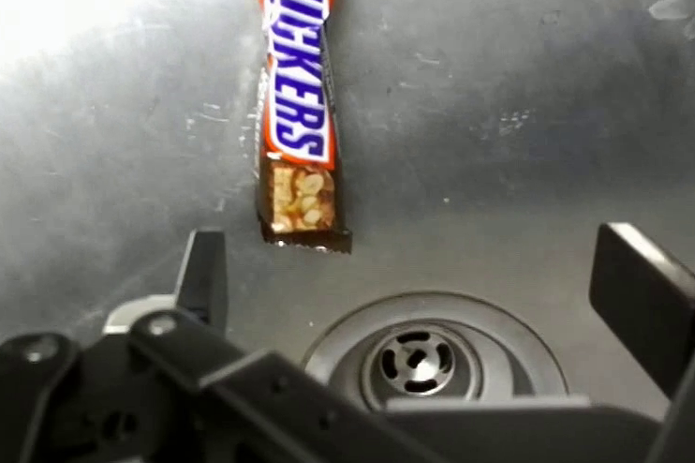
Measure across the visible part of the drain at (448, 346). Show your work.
True span ≈ 9.4 cm
Edge pixels: (307, 358), (539, 339)
Span in pixels = √((539 - 307)² + (358 - 339)²) = 233 px
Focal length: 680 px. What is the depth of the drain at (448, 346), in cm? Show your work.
Depth = focal length · true span / span in pixels = 680 · 9.4 / 233 = 27.4 cm
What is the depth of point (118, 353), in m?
0.112
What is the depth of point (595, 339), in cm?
27.0
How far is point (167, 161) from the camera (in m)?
0.262
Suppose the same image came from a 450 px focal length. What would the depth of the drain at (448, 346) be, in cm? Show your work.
Depth = focal length · true span / span in pixels = 450 · 9.4 / 233 = 18.2 cm
